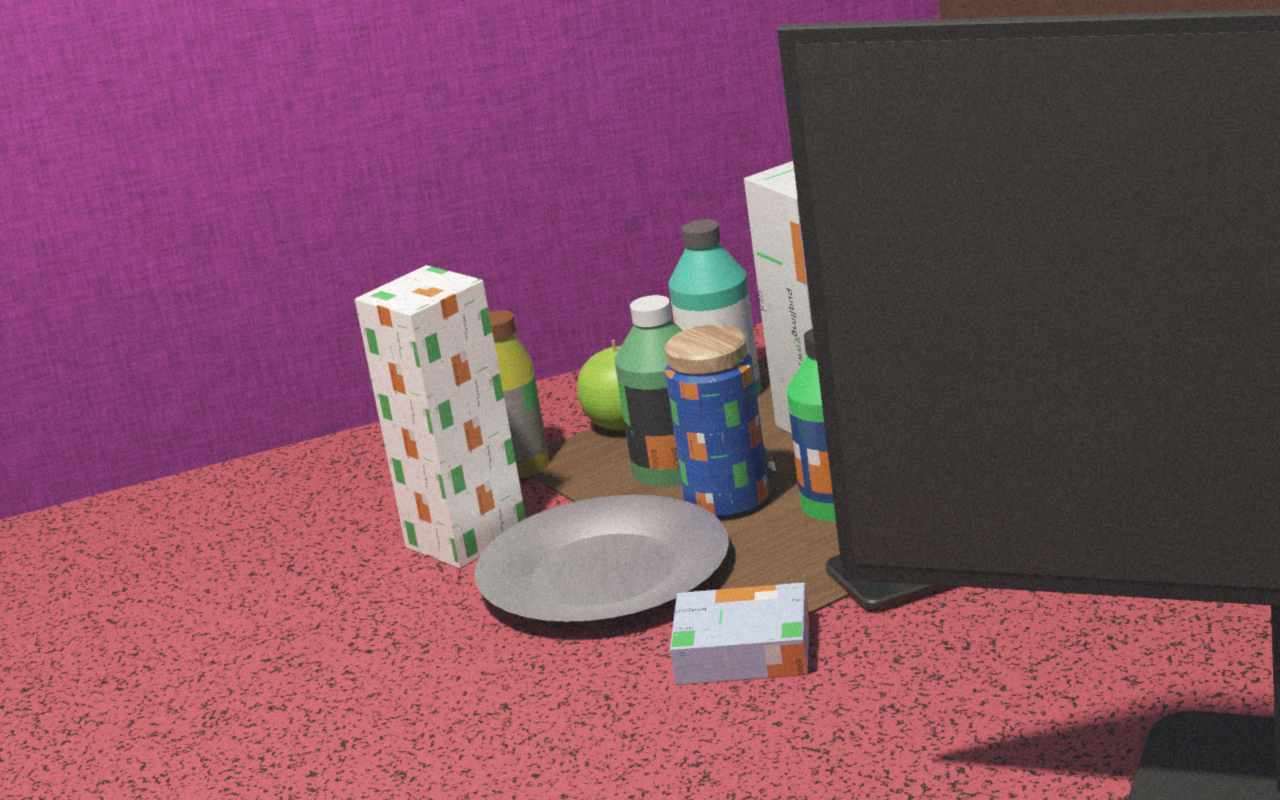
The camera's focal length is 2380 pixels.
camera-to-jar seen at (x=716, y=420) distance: 5.7 feet
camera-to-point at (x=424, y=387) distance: 5.6 feet
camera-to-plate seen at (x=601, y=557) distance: 5.7 feet
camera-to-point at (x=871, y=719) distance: 5.0 feet
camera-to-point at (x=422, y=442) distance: 5.7 feet
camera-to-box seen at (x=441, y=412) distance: 5.7 feet
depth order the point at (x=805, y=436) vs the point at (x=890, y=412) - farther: the point at (x=805, y=436)
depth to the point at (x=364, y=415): 7.3 feet
